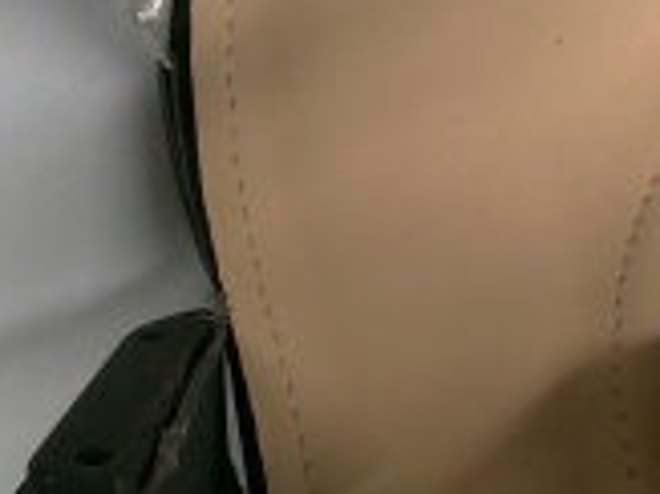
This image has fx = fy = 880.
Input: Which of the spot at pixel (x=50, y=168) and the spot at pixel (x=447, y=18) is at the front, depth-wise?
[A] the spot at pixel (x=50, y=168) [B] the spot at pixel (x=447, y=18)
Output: B
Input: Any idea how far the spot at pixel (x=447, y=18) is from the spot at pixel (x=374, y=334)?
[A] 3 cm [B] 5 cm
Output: A
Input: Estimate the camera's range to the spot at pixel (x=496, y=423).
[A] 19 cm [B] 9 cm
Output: B
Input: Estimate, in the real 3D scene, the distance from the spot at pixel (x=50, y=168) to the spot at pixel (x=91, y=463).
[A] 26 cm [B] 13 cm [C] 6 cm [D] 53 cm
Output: C
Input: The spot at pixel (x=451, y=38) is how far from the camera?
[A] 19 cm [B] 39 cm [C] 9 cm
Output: C
